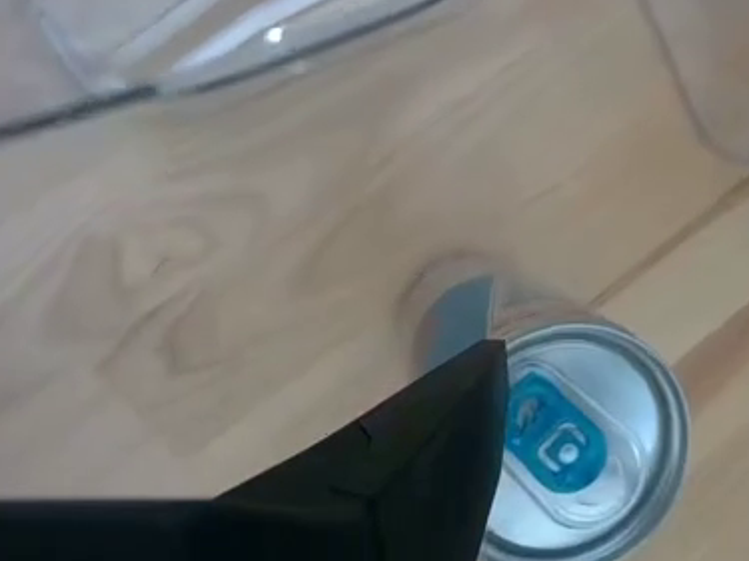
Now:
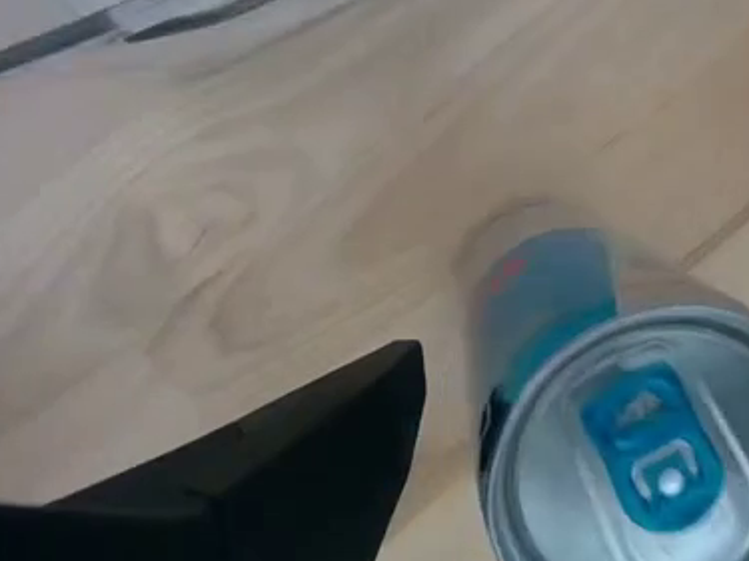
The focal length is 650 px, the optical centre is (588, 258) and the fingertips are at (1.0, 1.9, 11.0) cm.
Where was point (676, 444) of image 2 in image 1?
[563, 427]
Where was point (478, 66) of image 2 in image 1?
[420, 130]
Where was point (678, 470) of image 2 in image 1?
[572, 444]
